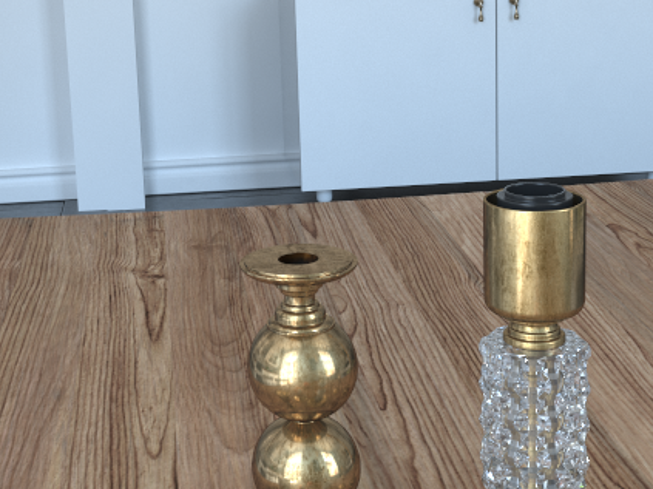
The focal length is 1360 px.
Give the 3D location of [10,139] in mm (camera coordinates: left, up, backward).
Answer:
(1086, 359, -4582)

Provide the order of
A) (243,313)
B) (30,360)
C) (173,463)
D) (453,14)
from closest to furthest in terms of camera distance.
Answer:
(173,463)
(30,360)
(243,313)
(453,14)

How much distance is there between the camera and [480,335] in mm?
1261

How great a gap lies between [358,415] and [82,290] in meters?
0.42

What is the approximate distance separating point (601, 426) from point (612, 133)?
3296mm

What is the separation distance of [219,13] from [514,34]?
102cm

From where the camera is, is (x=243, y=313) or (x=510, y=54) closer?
(x=243, y=313)

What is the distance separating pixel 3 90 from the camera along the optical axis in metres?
4.53

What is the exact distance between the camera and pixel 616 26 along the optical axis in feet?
13.7

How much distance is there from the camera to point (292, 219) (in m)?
1.66

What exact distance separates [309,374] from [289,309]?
0.03 metres

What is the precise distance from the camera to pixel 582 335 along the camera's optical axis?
1.26 m

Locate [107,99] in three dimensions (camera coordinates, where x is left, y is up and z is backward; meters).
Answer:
(0.72, 0.47, -4.39)

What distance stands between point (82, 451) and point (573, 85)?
337cm

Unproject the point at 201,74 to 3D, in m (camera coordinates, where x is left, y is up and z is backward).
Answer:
(0.43, 0.58, -4.61)

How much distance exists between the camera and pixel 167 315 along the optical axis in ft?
4.35

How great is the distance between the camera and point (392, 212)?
5.50 feet

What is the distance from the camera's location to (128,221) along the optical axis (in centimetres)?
166

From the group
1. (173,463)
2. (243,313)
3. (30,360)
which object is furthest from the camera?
(243,313)

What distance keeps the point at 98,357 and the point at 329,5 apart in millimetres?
2943

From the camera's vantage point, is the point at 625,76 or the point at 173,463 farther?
the point at 625,76

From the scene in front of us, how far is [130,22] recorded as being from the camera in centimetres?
433

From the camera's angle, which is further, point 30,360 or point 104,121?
point 104,121
